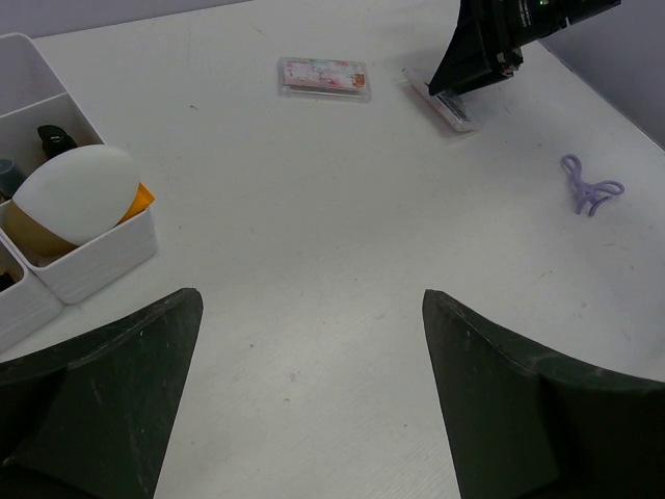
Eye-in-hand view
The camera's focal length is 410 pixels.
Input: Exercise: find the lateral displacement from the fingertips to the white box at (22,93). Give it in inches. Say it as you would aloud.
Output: Left ten inches
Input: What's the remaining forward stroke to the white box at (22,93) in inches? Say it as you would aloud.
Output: Nine inches
